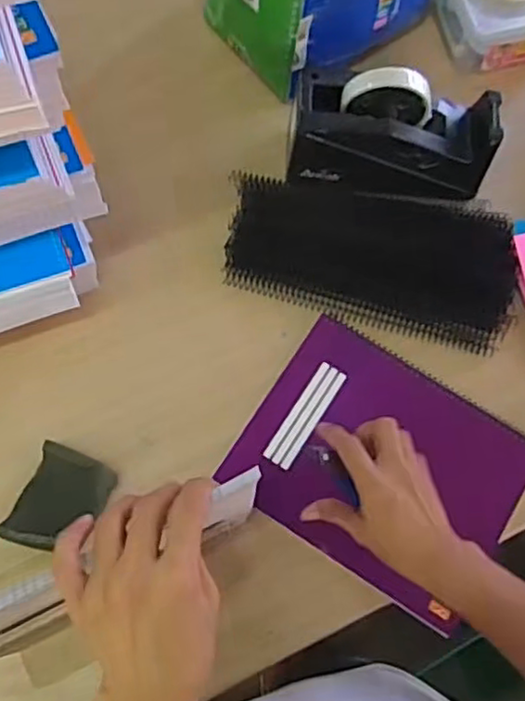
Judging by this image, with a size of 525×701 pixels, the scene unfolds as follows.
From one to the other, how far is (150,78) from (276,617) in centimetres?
61.9

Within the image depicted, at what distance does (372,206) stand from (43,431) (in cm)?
41.5

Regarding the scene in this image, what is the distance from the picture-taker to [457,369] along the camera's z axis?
0.671 m

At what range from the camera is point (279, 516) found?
1.963 ft

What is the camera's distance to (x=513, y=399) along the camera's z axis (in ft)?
2.179

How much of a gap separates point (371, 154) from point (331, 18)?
0.140 m

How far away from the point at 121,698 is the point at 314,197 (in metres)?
0.528

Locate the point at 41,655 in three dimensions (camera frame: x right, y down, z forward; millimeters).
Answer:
(-186, 256, 520)

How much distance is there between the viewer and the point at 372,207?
71.1cm

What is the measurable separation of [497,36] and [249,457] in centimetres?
54.8

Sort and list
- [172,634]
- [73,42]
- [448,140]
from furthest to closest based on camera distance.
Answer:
[73,42] → [448,140] → [172,634]

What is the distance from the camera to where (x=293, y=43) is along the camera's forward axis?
2.245ft

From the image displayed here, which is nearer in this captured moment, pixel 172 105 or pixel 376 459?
pixel 376 459

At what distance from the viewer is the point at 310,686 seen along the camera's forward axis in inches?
19.75

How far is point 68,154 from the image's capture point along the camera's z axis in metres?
0.504

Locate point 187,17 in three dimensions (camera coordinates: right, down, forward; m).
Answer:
(-0.088, -0.378, 0.776)

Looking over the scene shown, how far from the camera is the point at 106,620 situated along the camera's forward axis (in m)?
0.337

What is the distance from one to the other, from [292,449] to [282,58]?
0.402 m

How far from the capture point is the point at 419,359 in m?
0.672

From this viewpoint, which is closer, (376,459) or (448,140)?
(376,459)

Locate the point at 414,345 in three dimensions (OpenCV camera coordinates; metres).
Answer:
(0.151, -0.002, 0.672)

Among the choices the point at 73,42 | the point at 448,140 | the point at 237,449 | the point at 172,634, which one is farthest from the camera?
the point at 73,42
